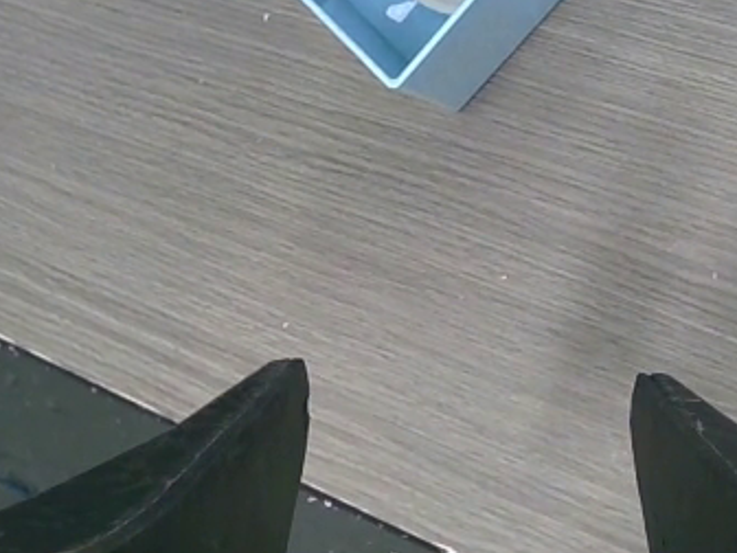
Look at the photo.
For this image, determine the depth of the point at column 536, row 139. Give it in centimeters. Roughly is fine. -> Depth: 31 cm.
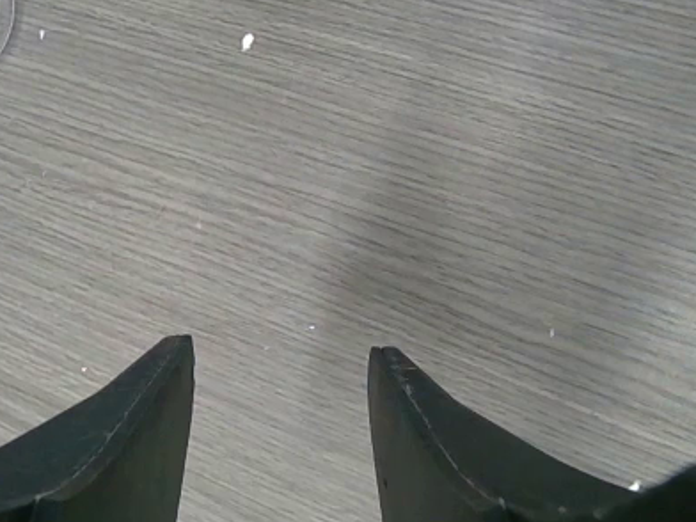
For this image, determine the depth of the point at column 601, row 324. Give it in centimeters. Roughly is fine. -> Depth: 21 cm.
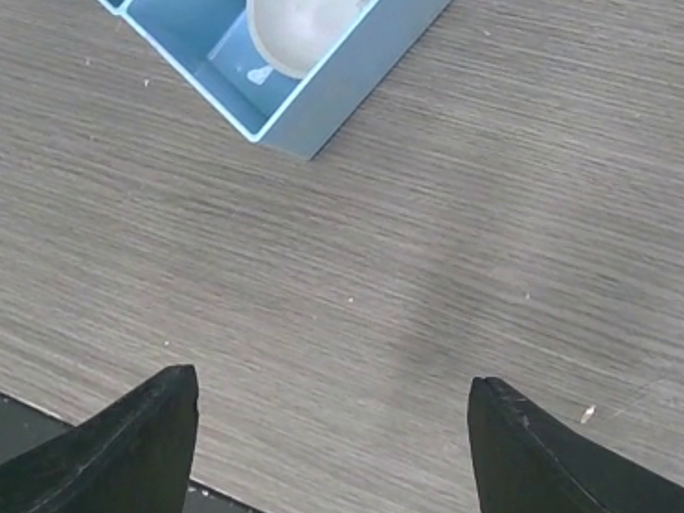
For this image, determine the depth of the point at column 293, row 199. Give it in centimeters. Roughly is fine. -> Depth: 33 cm.
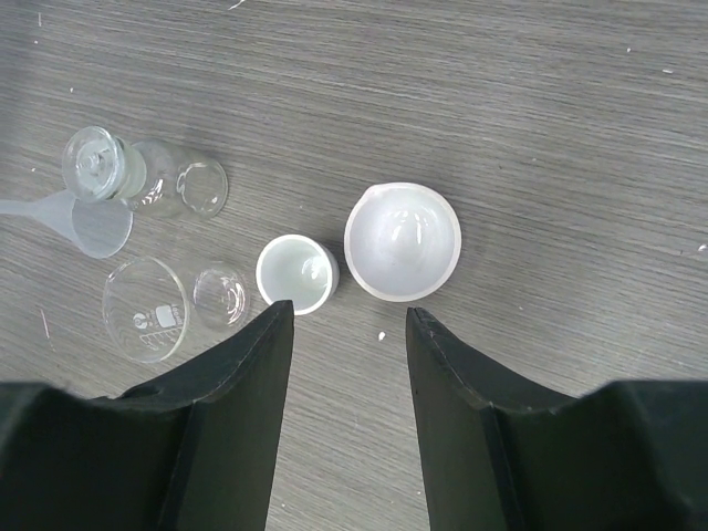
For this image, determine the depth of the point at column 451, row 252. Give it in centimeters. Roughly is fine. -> Depth: 23 cm.
